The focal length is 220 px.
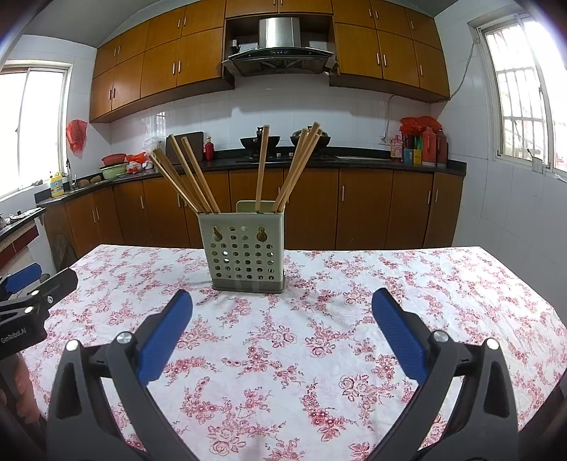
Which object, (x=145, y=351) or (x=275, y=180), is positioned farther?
(x=275, y=180)

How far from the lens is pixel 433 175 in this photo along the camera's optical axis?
136.3 cm

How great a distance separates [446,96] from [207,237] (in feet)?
7.35

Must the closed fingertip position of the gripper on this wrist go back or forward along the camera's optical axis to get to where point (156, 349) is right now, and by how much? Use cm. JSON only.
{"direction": "back", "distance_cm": 5.9}

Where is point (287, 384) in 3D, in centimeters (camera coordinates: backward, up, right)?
(-19.7, -16.9, 0.6)

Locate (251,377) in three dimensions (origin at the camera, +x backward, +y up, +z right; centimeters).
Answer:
(-20.5, -16.6, -3.5)

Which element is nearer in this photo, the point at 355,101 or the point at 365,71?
the point at 365,71

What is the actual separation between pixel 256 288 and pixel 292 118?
1816 millimetres

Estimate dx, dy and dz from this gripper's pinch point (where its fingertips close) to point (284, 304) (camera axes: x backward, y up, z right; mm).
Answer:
(-201, -79, 1)

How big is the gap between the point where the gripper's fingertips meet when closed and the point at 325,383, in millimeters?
155

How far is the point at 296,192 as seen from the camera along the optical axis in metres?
1.47

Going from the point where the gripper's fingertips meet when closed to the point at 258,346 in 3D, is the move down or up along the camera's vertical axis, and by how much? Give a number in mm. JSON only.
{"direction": "down", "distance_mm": 111}

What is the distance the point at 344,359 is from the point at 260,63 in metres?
1.90

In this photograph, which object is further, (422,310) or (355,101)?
(355,101)

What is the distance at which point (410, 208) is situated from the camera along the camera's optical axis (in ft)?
4.81

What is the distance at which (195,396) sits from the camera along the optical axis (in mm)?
172

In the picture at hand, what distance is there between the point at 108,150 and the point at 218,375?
2810mm

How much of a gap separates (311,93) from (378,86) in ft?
2.05

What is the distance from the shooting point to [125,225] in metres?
1.58

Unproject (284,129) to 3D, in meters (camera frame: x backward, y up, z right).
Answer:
(-1.823, 0.922, 0.018)

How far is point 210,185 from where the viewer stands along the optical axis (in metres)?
1.46

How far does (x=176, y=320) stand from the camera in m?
0.09

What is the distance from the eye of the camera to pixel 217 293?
1.172 feet

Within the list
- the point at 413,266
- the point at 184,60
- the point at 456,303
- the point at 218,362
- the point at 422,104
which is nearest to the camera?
the point at 218,362

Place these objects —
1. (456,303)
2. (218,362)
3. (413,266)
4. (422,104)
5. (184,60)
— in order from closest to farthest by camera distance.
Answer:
(218,362), (456,303), (413,266), (184,60), (422,104)

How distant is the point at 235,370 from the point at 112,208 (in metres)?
1.96

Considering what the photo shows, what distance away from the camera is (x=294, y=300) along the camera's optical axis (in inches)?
13.38
